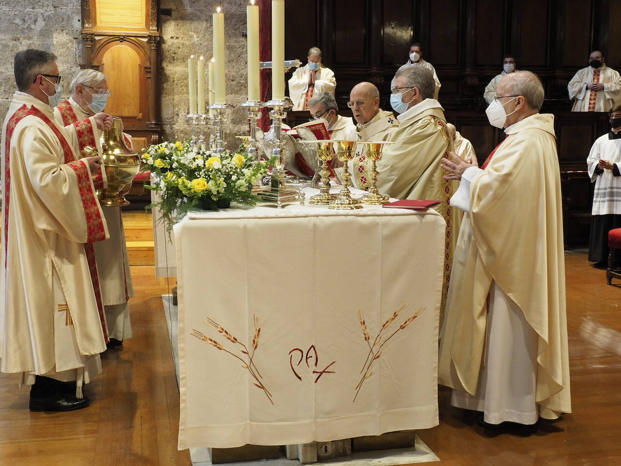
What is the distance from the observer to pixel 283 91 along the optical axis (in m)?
2.69

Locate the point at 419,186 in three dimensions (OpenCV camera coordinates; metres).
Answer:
(0.60, -0.25, 3.59)

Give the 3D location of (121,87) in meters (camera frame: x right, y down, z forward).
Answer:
(-2.82, -2.17, 9.69)

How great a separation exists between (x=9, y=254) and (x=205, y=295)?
124 centimetres

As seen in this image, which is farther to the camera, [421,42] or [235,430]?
[421,42]

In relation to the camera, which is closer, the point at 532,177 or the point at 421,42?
the point at 532,177

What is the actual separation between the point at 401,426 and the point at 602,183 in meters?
5.73

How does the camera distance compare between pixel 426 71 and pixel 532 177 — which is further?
pixel 426 71

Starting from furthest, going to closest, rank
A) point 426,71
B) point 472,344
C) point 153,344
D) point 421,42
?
point 421,42
point 153,344
point 426,71
point 472,344

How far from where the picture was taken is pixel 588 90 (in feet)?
32.8

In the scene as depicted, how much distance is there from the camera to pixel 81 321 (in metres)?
3.22

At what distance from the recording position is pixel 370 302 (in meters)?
2.68

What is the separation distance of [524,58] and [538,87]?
8223mm

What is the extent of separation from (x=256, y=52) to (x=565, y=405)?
2152 millimetres

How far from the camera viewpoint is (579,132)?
9.49 metres

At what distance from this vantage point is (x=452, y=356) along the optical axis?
318 cm

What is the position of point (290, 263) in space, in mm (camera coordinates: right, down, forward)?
(-79, 121, 2567)

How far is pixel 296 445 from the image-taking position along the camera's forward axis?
9.20 feet

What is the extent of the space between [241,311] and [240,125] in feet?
28.1

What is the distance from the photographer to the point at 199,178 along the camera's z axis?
2681 millimetres

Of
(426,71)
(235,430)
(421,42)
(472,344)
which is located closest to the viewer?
(235,430)

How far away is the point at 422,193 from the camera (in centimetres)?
359

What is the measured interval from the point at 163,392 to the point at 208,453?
87 centimetres
